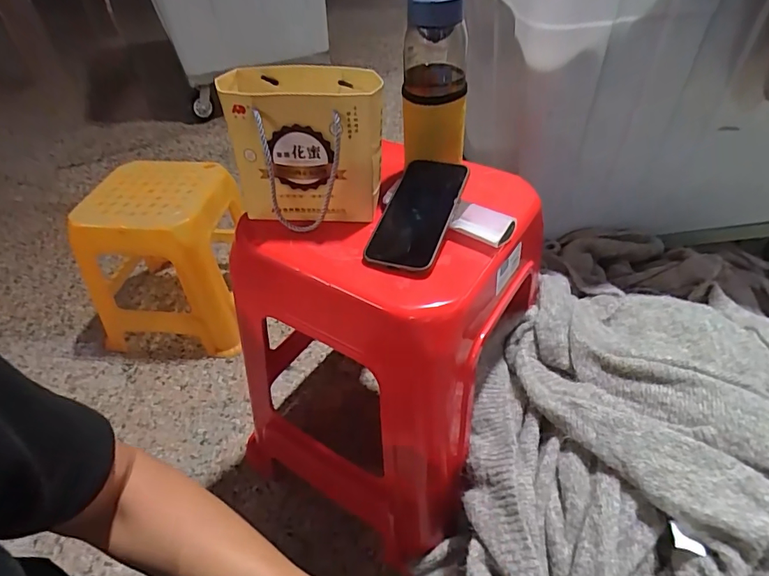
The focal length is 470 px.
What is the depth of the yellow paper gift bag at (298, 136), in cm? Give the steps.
Edge pixels: (215, 88), (383, 88)
True size ~ 19.2 cm
Apparent size = 383 - 215 = 168 px
Depth = focal length * true size / apparent size = 470 * 19.2 / 168 = 53.7 cm
